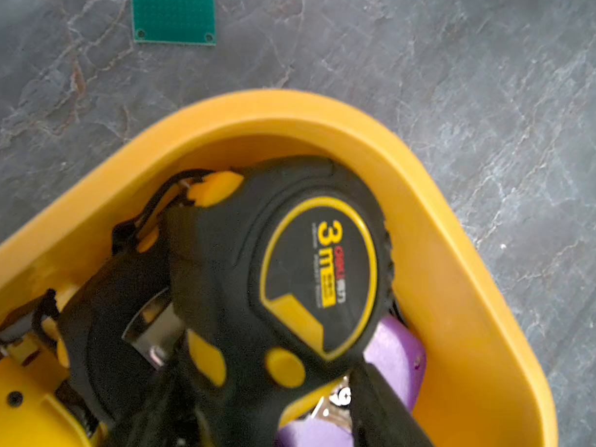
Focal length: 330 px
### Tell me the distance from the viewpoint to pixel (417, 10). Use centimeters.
14.7

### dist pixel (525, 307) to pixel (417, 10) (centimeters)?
15.6

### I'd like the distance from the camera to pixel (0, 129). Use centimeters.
9.9

